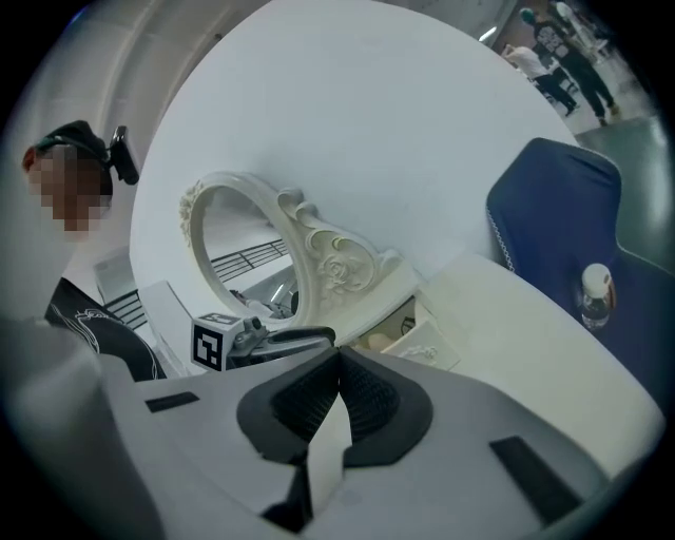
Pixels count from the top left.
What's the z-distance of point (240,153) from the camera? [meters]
0.404 m
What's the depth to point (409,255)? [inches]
14.3 in
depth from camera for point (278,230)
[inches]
15.3 in
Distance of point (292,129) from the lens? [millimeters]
344 mm
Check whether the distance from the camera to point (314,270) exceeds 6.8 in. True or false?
true
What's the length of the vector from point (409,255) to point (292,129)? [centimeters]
45.6 cm
